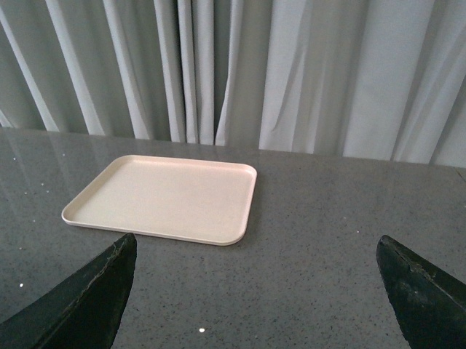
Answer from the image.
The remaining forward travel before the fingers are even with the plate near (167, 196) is 36.6 centimetres.
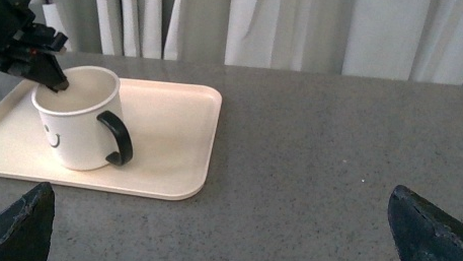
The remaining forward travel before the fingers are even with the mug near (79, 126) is 27.6 centimetres.
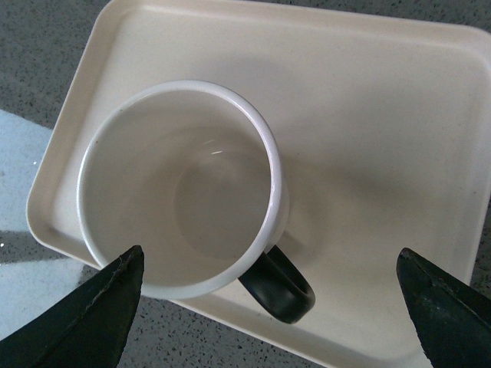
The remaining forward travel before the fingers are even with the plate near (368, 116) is 12.4 centimetres.
